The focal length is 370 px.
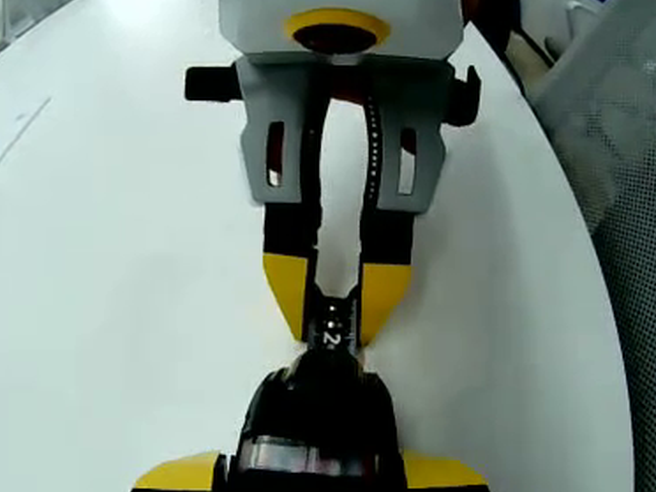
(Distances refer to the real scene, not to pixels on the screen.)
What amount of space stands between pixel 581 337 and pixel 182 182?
0.280m

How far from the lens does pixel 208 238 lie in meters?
0.222

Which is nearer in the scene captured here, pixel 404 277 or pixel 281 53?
pixel 281 53

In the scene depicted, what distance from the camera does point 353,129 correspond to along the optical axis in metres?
0.281

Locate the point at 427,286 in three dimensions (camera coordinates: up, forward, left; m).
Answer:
(-0.022, 0.200, -0.055)

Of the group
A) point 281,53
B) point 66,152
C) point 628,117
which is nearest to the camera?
point 281,53

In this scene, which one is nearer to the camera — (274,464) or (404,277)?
(274,464)

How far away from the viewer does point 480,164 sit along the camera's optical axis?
259 mm

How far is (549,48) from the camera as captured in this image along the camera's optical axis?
1.782m

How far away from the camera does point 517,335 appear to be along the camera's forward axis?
18.1 centimetres

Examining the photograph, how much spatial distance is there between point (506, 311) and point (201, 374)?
0.166 m

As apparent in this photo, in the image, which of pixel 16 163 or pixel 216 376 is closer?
pixel 216 376

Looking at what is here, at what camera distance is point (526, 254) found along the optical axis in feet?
0.695

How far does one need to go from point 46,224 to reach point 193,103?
0.170m

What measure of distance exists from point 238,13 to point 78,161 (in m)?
0.282

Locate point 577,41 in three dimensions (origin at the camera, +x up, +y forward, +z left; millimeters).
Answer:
(203, 263, -239)

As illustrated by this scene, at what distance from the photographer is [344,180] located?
248 mm

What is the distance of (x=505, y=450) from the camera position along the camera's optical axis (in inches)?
5.75

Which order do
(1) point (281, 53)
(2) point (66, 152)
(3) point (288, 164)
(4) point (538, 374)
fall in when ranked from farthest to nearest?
(2) point (66, 152) > (4) point (538, 374) > (3) point (288, 164) > (1) point (281, 53)

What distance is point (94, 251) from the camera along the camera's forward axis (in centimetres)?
22.0

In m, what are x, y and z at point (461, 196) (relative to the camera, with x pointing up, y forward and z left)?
(0.034, 0.240, -0.089)

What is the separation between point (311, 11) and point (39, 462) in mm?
243

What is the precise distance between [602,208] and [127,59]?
1.825 feet
